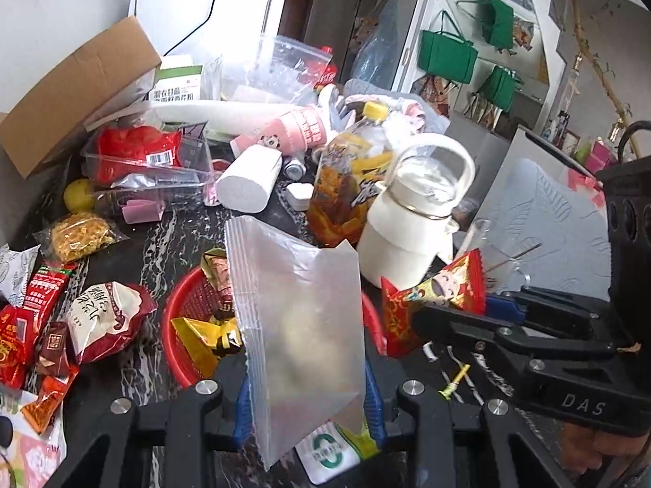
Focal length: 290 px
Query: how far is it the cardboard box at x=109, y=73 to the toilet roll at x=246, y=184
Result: Measured point to point, the cardboard box at x=109, y=73 and the toilet roll at x=246, y=184 are 25.0 centimeters apart.
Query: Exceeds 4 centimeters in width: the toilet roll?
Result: Yes
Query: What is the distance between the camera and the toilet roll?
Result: The toilet roll sits 39.9 centimeters from the camera.
